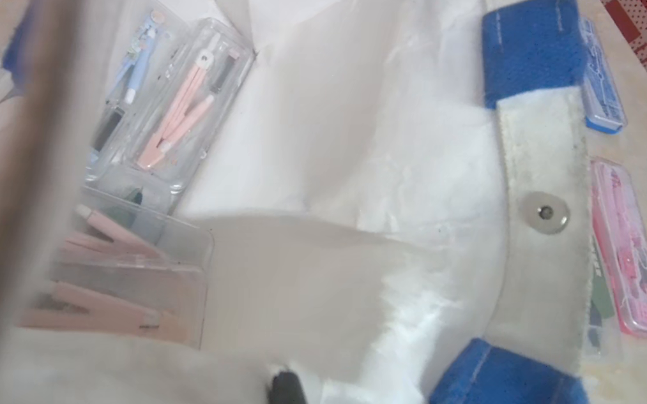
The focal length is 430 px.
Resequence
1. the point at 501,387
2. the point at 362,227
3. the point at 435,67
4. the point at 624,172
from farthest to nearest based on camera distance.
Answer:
the point at 624,172 > the point at 362,227 > the point at 435,67 > the point at 501,387

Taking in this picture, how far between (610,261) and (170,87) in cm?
41.4

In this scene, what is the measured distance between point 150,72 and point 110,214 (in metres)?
0.11

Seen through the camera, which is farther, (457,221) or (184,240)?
(184,240)

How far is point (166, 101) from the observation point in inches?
12.04

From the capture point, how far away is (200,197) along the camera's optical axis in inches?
11.59

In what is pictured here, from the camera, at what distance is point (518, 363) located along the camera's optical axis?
0.493 ft

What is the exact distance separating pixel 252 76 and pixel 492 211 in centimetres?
21.4

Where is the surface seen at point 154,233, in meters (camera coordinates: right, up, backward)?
(-0.112, -0.019, -0.273)

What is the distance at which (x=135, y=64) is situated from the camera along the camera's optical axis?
30.4 cm

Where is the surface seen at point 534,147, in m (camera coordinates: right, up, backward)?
(0.082, 0.022, -0.185)

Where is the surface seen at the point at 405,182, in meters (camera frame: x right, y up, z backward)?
(0.038, 0.010, -0.218)

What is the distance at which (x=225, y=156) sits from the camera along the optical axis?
0.31 m

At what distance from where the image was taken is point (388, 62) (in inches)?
9.00

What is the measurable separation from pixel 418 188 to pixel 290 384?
0.14 meters

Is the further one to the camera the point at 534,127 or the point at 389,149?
the point at 389,149

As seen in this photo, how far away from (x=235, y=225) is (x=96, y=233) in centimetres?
9.2

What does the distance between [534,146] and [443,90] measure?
45mm

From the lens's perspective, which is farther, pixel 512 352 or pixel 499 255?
pixel 499 255

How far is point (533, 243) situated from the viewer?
179mm

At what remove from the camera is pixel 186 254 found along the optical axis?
0.28 m

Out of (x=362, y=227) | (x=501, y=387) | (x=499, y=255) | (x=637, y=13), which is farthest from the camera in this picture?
(x=637, y=13)

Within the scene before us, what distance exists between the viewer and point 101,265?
247 millimetres
